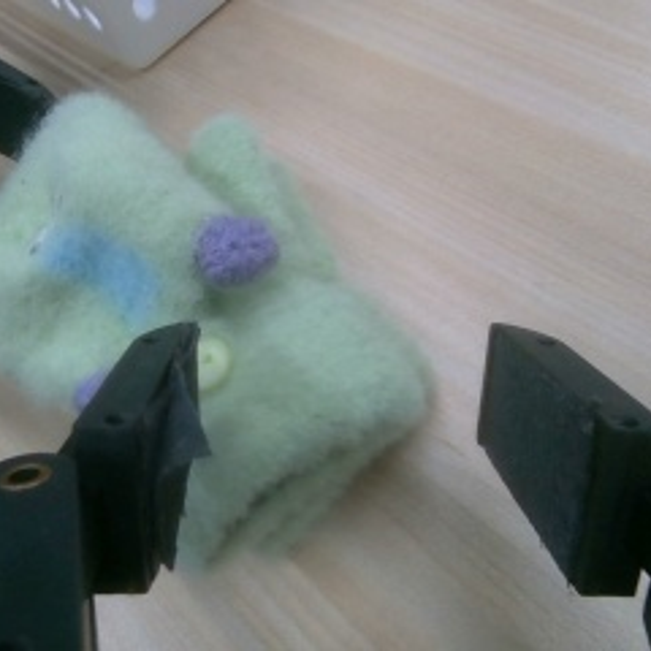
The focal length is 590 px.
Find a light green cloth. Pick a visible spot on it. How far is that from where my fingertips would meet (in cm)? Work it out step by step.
Where the fingertips would meet: at (333, 359), depth ≈ 11.2 cm
Light green cloth: at (321, 397), depth ≈ 12.3 cm
Ahead = object depth - fingertip depth = 12.3 - 11.2 = 1.1 cm
Right of the fingertips ≈ -0.2 cm
Down from the fingertips ≈ 0.8 cm
Distance = sqrt(ahead^2 + right^2 + down^2) = sqrt(1.1^2 + (-0.2)^2 + 0.8^2) = 1.4 cm
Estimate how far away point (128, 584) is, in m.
0.07
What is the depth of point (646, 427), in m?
0.07
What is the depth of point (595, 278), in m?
0.14
